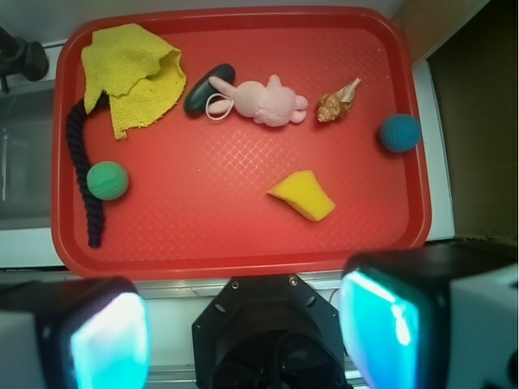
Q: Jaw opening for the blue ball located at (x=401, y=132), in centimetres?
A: 4.1 centimetres.
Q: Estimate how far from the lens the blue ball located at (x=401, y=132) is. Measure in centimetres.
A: 26.3 centimetres.
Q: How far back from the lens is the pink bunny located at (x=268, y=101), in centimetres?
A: 26.3 centimetres.
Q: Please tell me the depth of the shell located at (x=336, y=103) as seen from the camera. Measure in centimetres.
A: 26.5 centimetres.
